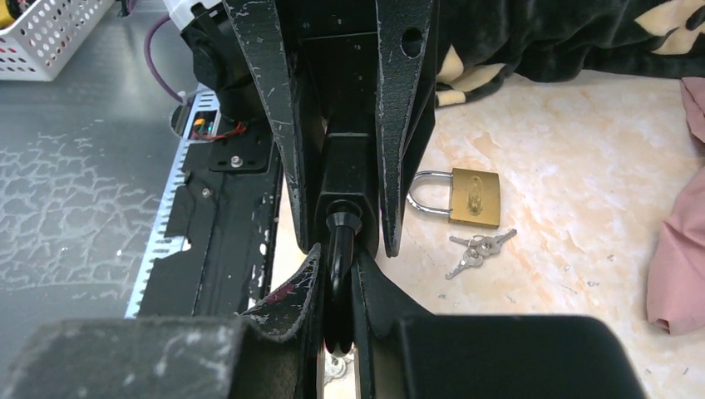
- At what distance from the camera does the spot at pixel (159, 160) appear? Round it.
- Roughly 44 cm from the viewpoint.
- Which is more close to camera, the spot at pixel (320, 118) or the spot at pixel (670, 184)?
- The spot at pixel (320, 118), it seems.
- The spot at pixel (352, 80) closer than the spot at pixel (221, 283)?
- Yes.
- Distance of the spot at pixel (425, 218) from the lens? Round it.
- 39 cm, roughly.
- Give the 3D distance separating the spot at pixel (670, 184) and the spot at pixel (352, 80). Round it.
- About 42 cm, straight-line.
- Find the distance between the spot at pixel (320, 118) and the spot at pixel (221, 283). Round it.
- Roughly 25 cm.
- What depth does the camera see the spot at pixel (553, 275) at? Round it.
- 35 cm from the camera.
